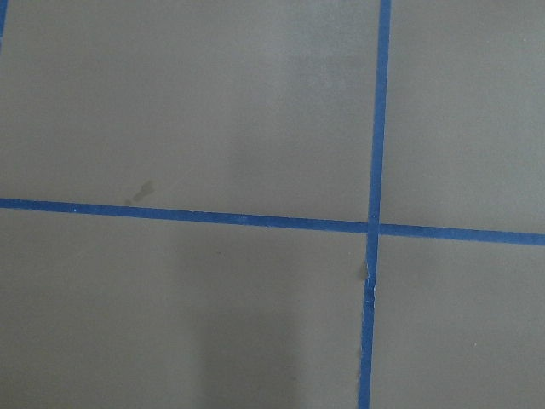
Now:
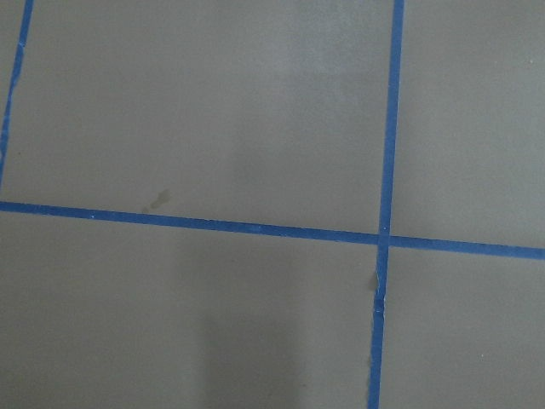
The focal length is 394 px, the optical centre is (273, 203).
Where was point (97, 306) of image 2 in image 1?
[81, 301]
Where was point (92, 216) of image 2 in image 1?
[74, 210]
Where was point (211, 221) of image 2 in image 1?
[196, 212]
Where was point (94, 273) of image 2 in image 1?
[77, 267]
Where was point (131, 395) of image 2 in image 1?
[118, 391]
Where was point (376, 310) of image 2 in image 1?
[366, 300]
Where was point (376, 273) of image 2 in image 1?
[366, 263]
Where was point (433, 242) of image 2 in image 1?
[424, 229]
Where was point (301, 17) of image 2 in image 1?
out of view
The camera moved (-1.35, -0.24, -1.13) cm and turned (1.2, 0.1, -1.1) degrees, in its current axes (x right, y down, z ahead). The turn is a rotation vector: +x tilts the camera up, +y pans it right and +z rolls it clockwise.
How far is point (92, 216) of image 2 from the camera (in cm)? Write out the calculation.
Same point in image 1: (74, 210)
Lens distortion: small
Corrected for the turn = (74, 210) rotated by (-1.2, -0.1, 1.1) degrees = (73, 214)
Disparity in x = 73 − 92 = -19 px
Pixels from centre = 73 − 273 = -200 px
Depth = (focal length × move right − pixels from centre × move ahead) ÷ disparity = (394 × (-1.35) − (-200) × (-1.13)) ÷ (-19) = (-531.9 − 226) ÷ (-19) = -757.9 ÷ (-19) = 39.9 cm
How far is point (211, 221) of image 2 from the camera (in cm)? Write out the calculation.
Same point in image 1: (196, 212)
Lens distortion: small
Corrected for the turn = (196, 212) rotated by (-1.2, -0.1, 1.1) degrees = (195, 219)
Disparity in x = 195 − 211 = -16 px
Pixels from centre = 195 − 273 = -78 px
Depth = (focal length × move right − pixels from centre × move ahead) ÷ disparity = (394 × (-1.35) − (-78) × (-1.13)) ÷ (-16) = (-531.9 − 88.14) ÷ (-16) = -620.04 ÷ (-16) = 38.8 cm
